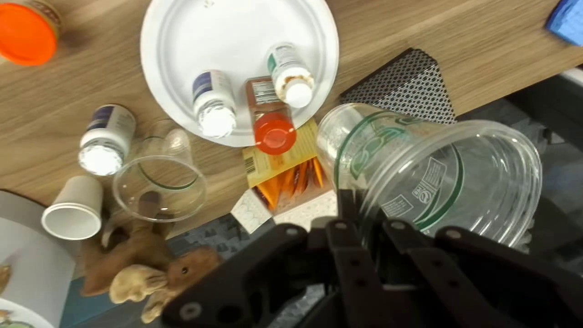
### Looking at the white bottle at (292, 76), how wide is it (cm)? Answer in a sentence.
To grasp the white bottle at (292, 76), the gripper must open about 3.8 centimetres.

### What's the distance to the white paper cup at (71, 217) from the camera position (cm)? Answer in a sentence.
The camera sees the white paper cup at (71, 217) at a depth of 43.1 centimetres.

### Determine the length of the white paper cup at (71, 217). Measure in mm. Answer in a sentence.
At full length, the white paper cup at (71, 217) measures close to 81 millimetres.

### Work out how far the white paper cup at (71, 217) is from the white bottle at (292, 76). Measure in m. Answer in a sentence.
A straight line from the white paper cup at (71, 217) to the white bottle at (292, 76) would be 0.338 metres long.

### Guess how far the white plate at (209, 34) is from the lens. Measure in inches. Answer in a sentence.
Seen from the camera, the white plate at (209, 34) lies at a depth of 14.5 inches.

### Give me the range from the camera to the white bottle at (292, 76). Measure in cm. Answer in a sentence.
The z-distance from the camera to the white bottle at (292, 76) is 33.7 centimetres.

